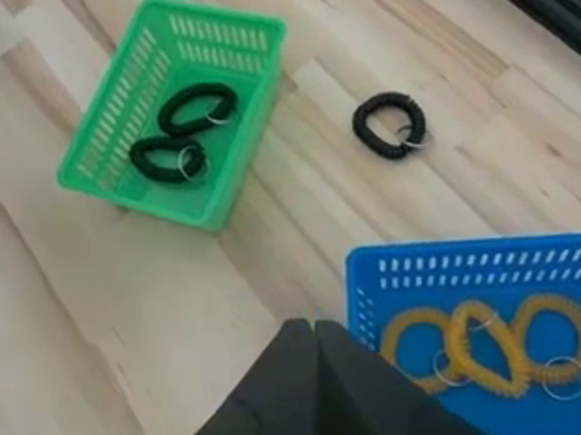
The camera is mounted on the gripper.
Q: How far is the black spring keychain near x=392, y=100 from where the picture was taken?
A: 426 millimetres
Q: Hey, how wide's the black spring keychain near x=392, y=100?
A: 47 millimetres
